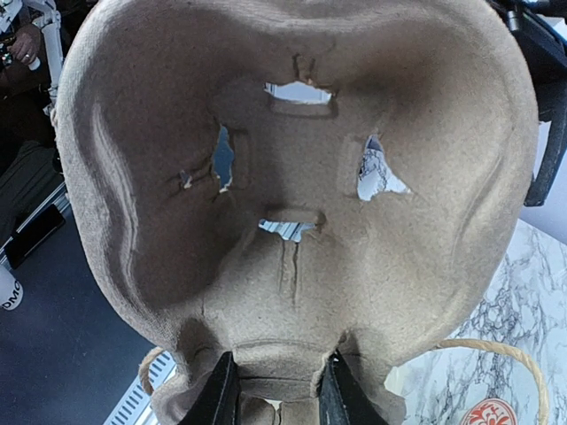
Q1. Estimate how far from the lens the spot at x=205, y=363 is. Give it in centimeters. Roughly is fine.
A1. 9 cm

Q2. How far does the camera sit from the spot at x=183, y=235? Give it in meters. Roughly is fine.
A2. 0.08 m

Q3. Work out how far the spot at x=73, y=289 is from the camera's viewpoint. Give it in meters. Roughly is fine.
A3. 0.45 m

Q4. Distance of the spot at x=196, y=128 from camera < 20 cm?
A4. yes

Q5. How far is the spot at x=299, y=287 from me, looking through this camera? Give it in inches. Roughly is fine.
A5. 3 in

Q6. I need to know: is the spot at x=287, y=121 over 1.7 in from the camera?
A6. yes

